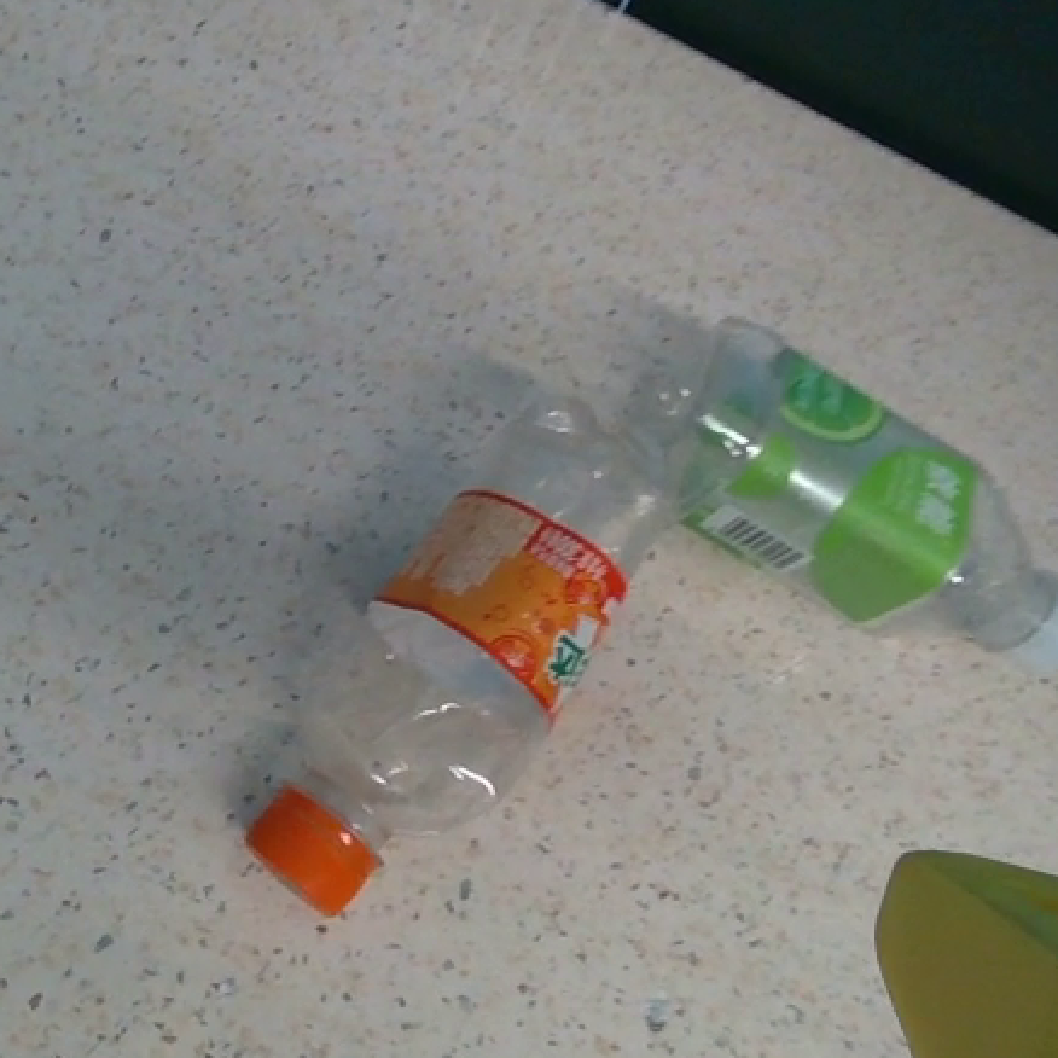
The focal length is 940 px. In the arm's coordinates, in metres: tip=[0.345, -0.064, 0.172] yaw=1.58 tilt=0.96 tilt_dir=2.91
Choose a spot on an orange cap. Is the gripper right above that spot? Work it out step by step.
Orange cap: pixel (298, 836)
Where the gripper would land: (203, 956)
Offset right in the picture ~ 0.015 m
Offset up in the picture ~ 0.025 m
Picture right, in the arm's axes = (cos(yaw), sin(yaw)) = (cos(1.58), sin(1.58)) = (-0.009, 1.000)
Picture up, in the arm's axes = (-sin(yaw), cos(yaw)) = (-1.000, -0.009)
Move = offset right * picture right + offset up * picture up = 0.015 * (-0.009, 1.000) + 0.025 * (-1.000, -0.009) = (-0.025, 0.015) m
Target = tip + move = (0.345, -0.064) + (-0.025, 0.015) = (0.320, -0.049) m
Length of the move = sqrt((-0.025)**2 + 0.015**2) = 0.029 m
Lined up (within 0.02 m)? 0.029 >= 0.02, so no
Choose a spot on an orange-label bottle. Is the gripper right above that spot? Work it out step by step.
Orange-label bottle: pixel (503, 576)
Where the gripper would land: (203, 956)
Offset right in the picture ~ 0.060 m
Offset up in the picture ~ 0.088 m
Picture right, in the arm's axes = (cos(yaw), sin(yaw)) = (cos(1.58), sin(1.58)) = (-0.009, 1.000)
Picture up, in the arm's axes = (-sin(yaw), cos(yaw)) = (-1.000, -0.009)
Move = offset right * picture right + offset up * picture up = 0.060 * (-0.009, 1.000) + 0.088 * (-1.000, -0.009) = (-0.089, 0.059) m
Target = tip + move = (0.345, -0.064) + (-0.089, 0.059) = (0.256, -0.005) m
Length of the move = sqrt((-0.089)**2 + 0.059**2) = 0.107 m
Lined up (within 0.02 m)? 0.107 >= 0.02, so no
